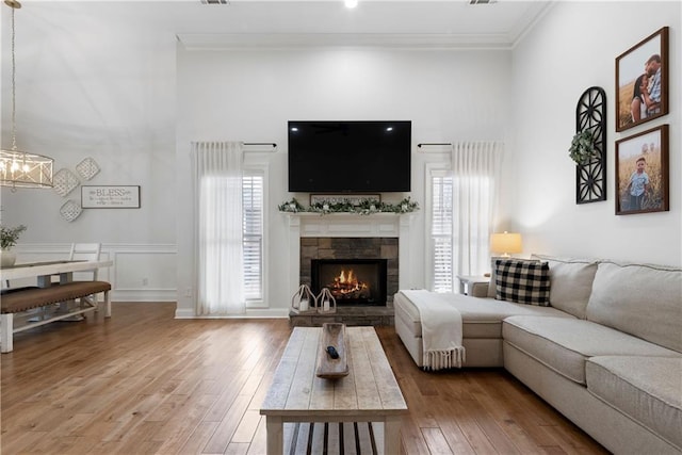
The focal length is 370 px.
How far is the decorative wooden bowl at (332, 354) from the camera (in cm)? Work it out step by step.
Edge pixels: (332, 322), (332, 378)
Physical size ≈ 32.3 cm
Apparent size = 378 − 322 = 56 px
Depth = focal length × physical size / apparent size = 370 × 32.3 / 56 = 213.4 cm
